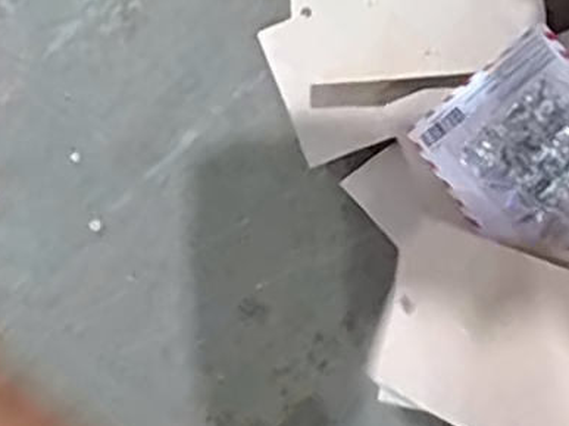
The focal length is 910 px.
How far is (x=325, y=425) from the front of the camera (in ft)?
1.462

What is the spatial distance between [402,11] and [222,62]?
0.099 m

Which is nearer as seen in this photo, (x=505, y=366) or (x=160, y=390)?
(x=505, y=366)

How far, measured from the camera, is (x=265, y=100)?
48.5 centimetres

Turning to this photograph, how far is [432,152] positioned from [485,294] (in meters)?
0.080

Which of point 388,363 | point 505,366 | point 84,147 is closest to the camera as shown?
point 505,366

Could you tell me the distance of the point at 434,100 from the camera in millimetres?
455

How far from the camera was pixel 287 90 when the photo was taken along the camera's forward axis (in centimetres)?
47.0

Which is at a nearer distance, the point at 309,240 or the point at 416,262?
the point at 416,262

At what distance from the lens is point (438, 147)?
440 mm

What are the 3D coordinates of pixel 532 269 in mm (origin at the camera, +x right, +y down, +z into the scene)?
(106, 24, 389)

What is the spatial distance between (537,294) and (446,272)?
4.3 centimetres

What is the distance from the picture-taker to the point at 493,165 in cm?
42.4

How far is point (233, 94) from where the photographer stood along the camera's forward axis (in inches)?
19.11

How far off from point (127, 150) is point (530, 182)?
204mm

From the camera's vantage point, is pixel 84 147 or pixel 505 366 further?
pixel 84 147

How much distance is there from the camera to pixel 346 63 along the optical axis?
0.467 meters

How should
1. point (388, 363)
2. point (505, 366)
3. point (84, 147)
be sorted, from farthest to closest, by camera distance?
point (84, 147)
point (388, 363)
point (505, 366)

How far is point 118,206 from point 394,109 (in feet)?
0.490

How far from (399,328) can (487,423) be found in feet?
0.198

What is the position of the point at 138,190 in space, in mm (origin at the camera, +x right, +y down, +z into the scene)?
(-75, -12, 471)

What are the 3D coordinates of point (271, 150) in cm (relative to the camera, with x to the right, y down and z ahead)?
(-0.7, -3.3, 47.9)

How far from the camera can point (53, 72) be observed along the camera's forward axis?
0.485 meters
